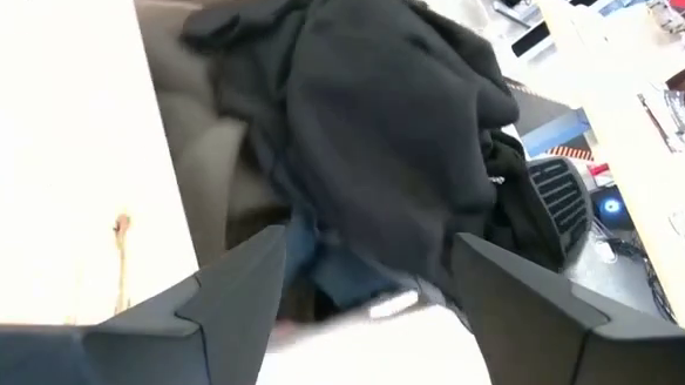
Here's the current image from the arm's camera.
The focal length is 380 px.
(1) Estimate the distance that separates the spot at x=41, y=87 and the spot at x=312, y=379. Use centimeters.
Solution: 39 cm.
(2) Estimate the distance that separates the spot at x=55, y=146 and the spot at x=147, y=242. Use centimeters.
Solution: 12 cm.
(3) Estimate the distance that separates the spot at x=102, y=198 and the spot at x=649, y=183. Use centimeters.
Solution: 119 cm.
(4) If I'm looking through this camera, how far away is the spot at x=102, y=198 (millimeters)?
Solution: 338 mm.
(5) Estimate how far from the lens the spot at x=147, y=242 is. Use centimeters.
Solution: 35 cm.
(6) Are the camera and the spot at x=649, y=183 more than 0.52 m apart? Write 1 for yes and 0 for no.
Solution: 1
